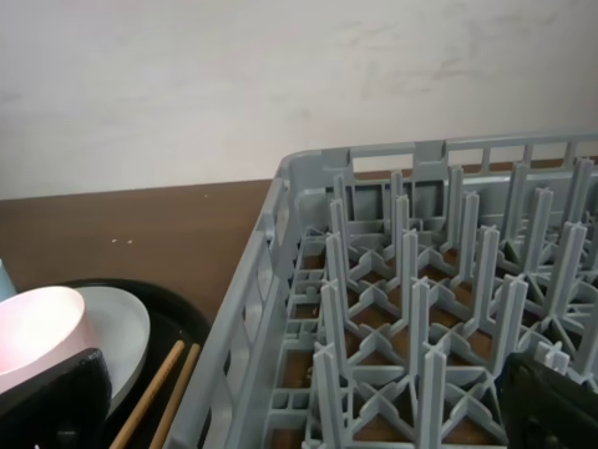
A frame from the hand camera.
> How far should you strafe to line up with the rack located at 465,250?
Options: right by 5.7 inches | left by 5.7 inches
right by 5.7 inches
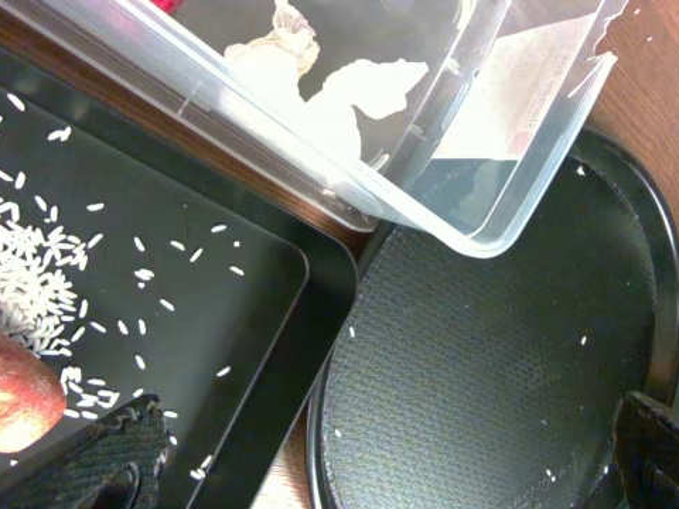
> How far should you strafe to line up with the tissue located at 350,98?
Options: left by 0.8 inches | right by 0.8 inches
left by 0.8 inches
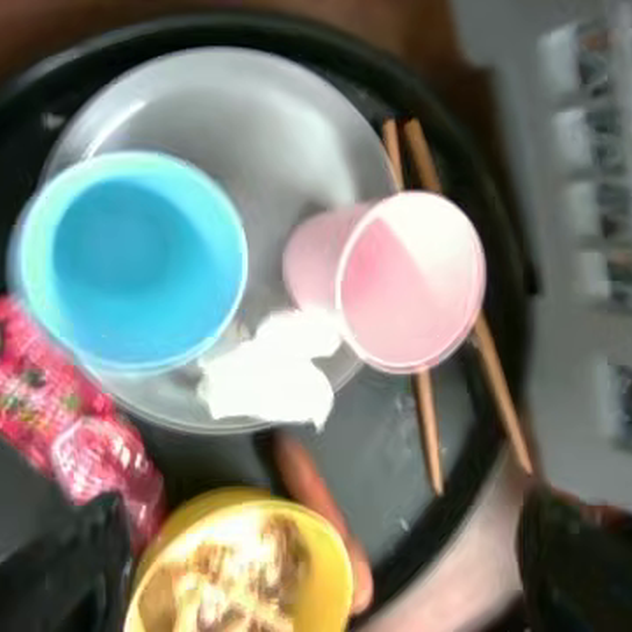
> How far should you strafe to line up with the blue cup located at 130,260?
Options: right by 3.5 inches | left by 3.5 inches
left by 3.5 inches
